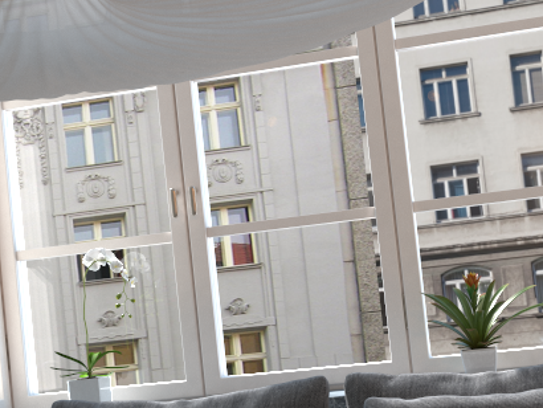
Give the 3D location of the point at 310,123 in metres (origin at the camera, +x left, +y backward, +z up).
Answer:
(-2.01, -61.02, 4.12)

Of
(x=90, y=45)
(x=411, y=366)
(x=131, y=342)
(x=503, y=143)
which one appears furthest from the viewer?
(x=131, y=342)

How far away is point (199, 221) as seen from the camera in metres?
3.91

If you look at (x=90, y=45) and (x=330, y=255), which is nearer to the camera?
(x=90, y=45)

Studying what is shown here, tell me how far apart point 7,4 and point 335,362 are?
58711 mm

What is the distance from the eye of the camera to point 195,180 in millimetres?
3925

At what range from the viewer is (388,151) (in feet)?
12.5

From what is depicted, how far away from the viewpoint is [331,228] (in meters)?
60.4

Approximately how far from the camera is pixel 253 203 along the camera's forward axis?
203 ft

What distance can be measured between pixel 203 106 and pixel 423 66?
1177 centimetres

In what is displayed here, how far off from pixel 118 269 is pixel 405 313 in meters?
0.94

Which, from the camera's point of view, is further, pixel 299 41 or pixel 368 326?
pixel 368 326

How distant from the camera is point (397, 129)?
12.5 ft

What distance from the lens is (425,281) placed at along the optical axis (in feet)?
195

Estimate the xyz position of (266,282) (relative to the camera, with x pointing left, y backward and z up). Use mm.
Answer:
(249, -61266, -4141)

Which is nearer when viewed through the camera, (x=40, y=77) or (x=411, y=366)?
(x=40, y=77)

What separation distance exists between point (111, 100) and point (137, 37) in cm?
6325

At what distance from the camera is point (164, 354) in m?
62.4

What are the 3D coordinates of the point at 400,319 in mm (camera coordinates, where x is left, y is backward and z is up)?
(-413, -3750, -372)

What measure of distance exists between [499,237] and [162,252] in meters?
17.9

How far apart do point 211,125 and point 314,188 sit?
6671 mm

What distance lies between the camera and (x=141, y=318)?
63.0 m

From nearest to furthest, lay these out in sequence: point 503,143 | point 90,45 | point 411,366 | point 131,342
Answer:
point 90,45 → point 411,366 → point 503,143 → point 131,342
